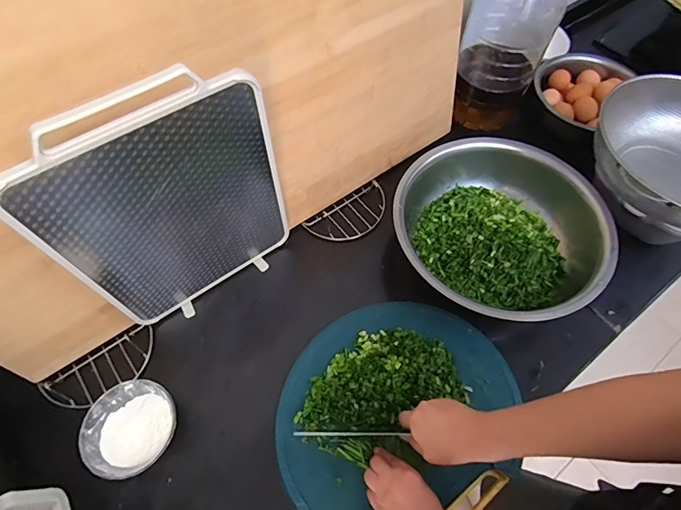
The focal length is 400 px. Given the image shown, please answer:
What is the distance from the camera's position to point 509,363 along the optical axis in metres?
0.64

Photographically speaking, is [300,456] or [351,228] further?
[351,228]

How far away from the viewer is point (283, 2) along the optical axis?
49.6cm

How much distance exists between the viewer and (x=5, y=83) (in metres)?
0.37

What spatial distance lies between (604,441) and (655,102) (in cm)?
66.1

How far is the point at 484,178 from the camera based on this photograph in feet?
2.55

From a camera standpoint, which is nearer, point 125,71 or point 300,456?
point 125,71

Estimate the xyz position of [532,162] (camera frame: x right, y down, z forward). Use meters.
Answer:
(0.346, -0.167, 0.721)

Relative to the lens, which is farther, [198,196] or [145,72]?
[198,196]

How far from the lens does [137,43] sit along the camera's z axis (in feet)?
1.39

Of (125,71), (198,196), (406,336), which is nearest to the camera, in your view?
(125,71)

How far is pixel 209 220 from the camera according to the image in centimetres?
56.3

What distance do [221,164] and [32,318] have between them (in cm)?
34.4

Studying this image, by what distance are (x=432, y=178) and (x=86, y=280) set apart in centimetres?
62.0

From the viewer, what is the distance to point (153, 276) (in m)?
0.58

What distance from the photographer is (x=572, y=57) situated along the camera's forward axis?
0.86 meters

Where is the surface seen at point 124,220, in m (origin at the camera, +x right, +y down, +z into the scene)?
(-0.254, -0.041, 0.468)

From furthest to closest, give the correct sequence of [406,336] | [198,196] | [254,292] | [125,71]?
[254,292]
[406,336]
[198,196]
[125,71]

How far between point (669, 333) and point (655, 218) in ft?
5.23

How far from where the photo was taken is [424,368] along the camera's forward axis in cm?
58.6

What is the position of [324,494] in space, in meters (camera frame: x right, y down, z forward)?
(-0.022, 0.321, 0.532)

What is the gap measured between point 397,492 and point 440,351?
0.22 m

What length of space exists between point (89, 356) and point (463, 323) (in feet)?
1.98
